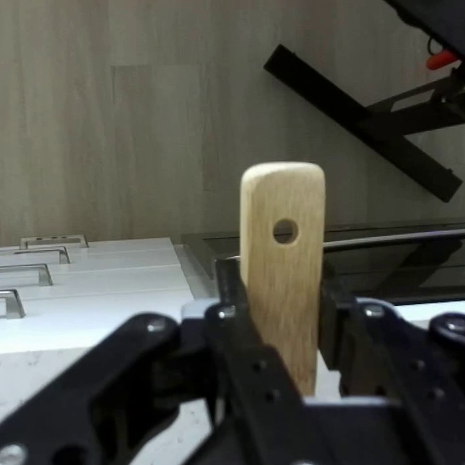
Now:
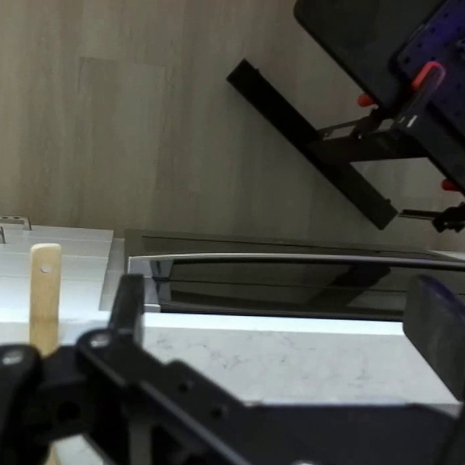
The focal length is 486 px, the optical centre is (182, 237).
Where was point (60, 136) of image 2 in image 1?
[101, 149]
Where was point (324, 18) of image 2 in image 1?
out of view
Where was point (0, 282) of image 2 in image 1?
[85, 302]
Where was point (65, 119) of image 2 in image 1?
[104, 131]
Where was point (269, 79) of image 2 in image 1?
[306, 62]
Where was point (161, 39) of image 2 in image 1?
[190, 36]
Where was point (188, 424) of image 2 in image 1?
on the gripper
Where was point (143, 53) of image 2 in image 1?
[174, 53]
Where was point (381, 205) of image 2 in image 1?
[443, 175]
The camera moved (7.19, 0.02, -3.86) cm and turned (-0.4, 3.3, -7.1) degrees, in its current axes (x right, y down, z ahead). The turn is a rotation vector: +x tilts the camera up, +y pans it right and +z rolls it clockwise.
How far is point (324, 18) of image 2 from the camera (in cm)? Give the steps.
In image 1: out of view, so can't triangulate
Estimated depth ~ 62.0 cm
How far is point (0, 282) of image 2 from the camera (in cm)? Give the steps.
In image 1: (85, 302)
Lens distortion: small
Corrected for the turn = (85, 302) rotated by (0.4, -3.3, 7.1) degrees = (48, 285)
Disparity in x = 48 - 0 = 48 px
Pixels from centre = 48 - 182 = -134 px
Depth = (focal length * move right - pixels from centre * move ahead) / disparity = (486 * 7.19 - (-134) * (-3.86)) / 48 = (3494.34 - 517.24) / 48 = 2977.1 / 48 = 62.0 cm
